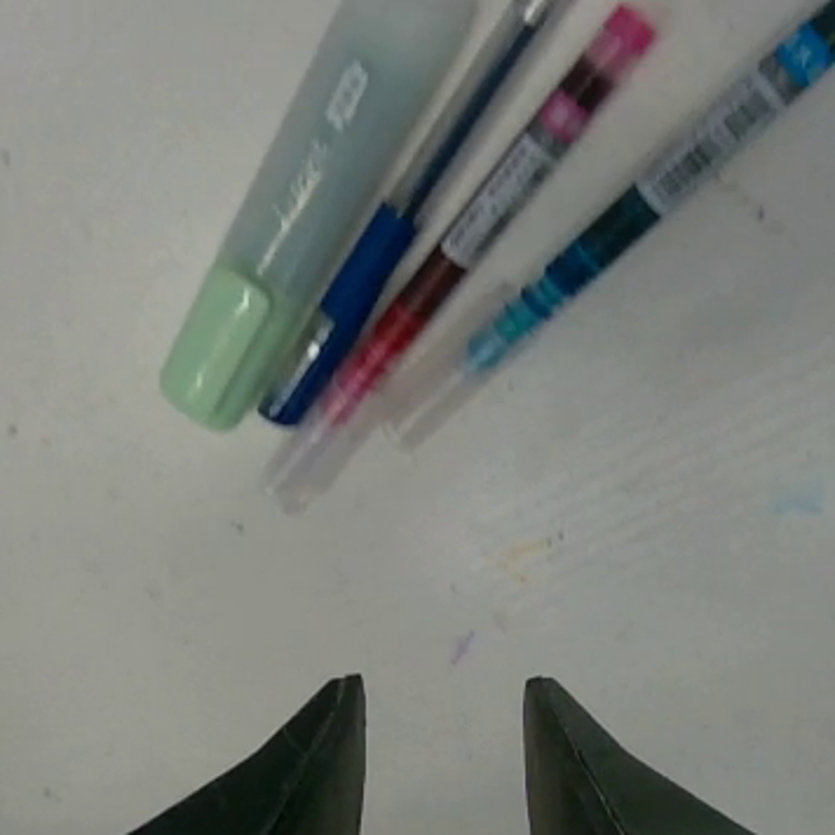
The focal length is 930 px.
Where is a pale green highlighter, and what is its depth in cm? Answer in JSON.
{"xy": [397, 31], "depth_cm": 17.9}
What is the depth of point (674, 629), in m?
0.243
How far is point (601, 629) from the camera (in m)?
0.249
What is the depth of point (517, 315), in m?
0.205
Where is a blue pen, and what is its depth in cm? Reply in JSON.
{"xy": [345, 308], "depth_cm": 21.5}
